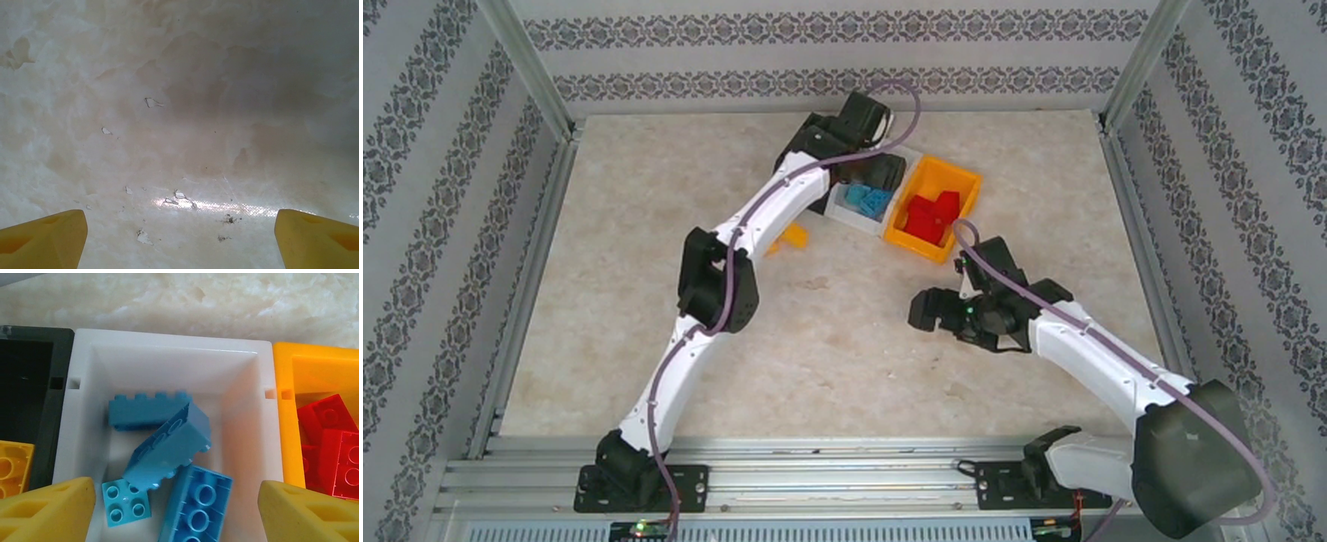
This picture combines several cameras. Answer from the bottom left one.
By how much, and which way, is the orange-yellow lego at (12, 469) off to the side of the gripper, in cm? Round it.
Just about 10 centimeters left.
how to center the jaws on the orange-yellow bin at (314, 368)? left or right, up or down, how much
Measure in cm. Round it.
Just 10 centimeters right and 3 centimeters up.
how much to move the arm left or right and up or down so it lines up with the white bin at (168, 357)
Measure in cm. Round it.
Needs 1 centimeter left and 4 centimeters up to point at the white bin at (168, 357).
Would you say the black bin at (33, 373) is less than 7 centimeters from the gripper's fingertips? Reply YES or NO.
NO
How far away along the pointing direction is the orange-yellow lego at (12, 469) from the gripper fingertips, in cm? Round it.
It's 3 centimeters.
